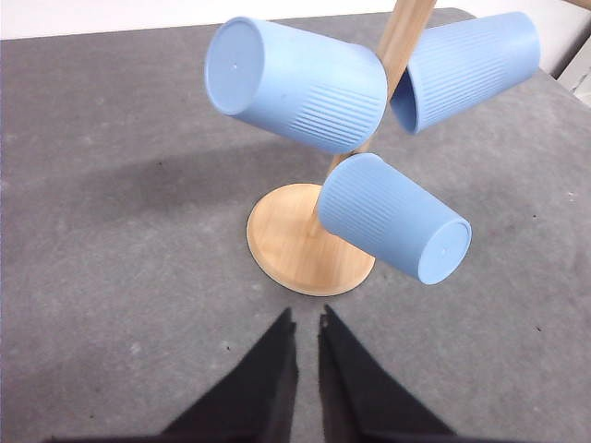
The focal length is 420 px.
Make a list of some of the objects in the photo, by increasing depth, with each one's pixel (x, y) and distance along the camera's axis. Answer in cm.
- light blue cup: [326, 93]; 26.7 cm
- light blue cup: [365, 201]; 32.3 cm
- light blue cup: [452, 68]; 32.7 cm

